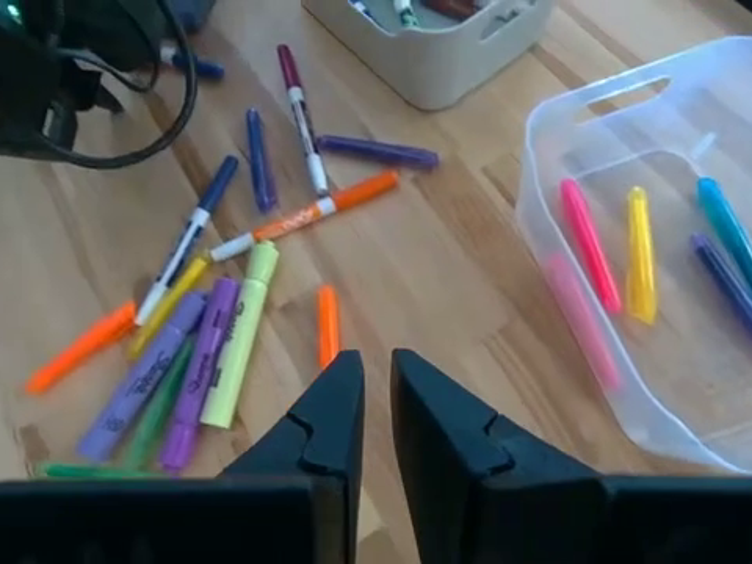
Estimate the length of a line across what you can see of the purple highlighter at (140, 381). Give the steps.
True span ≈ 12.1 cm
Edge pixels: (88, 458), (202, 291)
Span in the image = √((202 - 88)² + (458 - 291)²) = 202 px
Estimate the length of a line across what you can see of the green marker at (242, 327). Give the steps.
True span ≈ 11.9 cm
Edge pixels: (215, 425), (267, 241)
Span in the image = √((267 - 215)² + (425 - 241)²) = 191 px
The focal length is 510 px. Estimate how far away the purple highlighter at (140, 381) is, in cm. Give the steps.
Distance = focal length · true span / span in the image = 510 · 12.1 / 202 = 30.5 cm
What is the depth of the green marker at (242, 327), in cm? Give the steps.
Distance = focal length · true span / span in the image = 510 · 11.9 / 191 = 31.8 cm
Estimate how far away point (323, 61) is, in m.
0.398
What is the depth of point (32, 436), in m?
0.324
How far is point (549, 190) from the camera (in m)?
0.335
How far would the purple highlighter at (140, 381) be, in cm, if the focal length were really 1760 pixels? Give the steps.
Distance = focal length · true span / span in the image = 1760 · 12.1 / 202 = 105.4 cm
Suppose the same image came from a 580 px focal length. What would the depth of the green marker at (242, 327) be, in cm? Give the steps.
Distance = focal length · true span / span in the image = 580 · 11.9 / 191 = 36.1 cm
